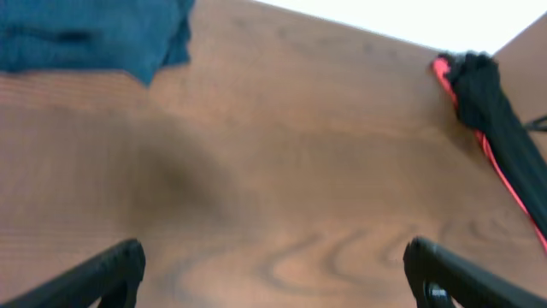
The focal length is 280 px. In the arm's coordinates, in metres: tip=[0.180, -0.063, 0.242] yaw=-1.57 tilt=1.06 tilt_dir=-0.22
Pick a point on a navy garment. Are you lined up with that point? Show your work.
Navy garment: at (73, 34)
Where the gripper would land, going straight down: (184, 302)
Offset right in the picture ~ -0.195 m
Offset up in the picture ~ 0.285 m
Picture right, in the arm's axes = (cos(yaw), sin(yaw)) = (cos(-1.57), sin(-1.57)) = (0.001, -1.000)
Picture up, in the arm's axes = (-sin(yaw), cos(yaw)) = (1.000, 0.001)
Move = offset right * picture right + offset up * picture up = -0.195 * (0.001, -1.000) + 0.285 * (1.000, 0.001) = (0.285, 0.195) m
Target = tip + move = (0.180, -0.063) + (0.285, 0.195) = (0.465, 0.132) m
Distance to move = sqrt(0.285**2 + 0.195**2) = 0.345 m
Lined up (within 0.02 m)? 0.345 >= 0.02, so no
